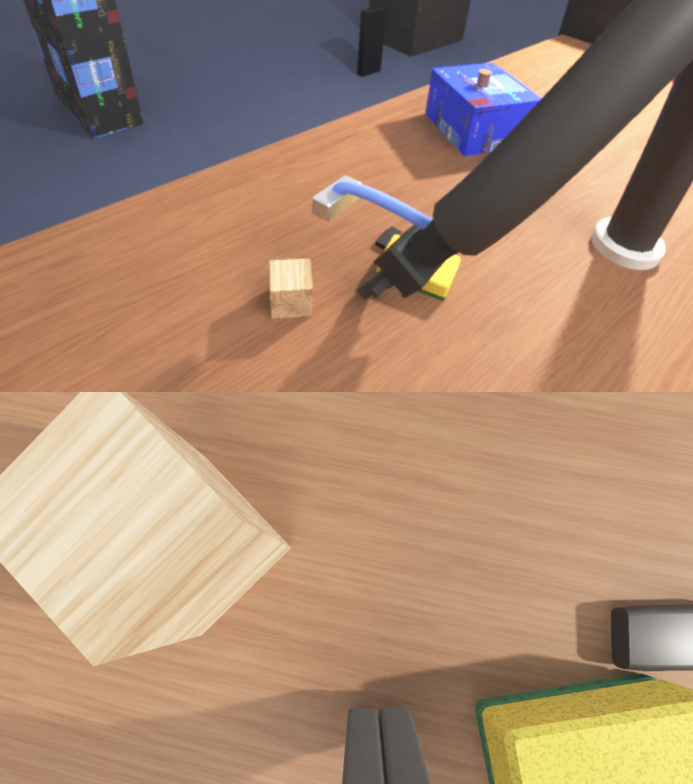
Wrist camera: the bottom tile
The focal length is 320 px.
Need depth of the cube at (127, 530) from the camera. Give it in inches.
2.8in

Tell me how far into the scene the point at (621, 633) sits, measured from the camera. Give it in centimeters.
10.5cm

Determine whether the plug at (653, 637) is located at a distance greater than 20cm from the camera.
No

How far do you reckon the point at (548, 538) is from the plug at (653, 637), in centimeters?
4.4cm

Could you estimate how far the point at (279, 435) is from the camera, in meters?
0.117m

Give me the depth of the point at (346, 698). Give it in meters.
0.115m

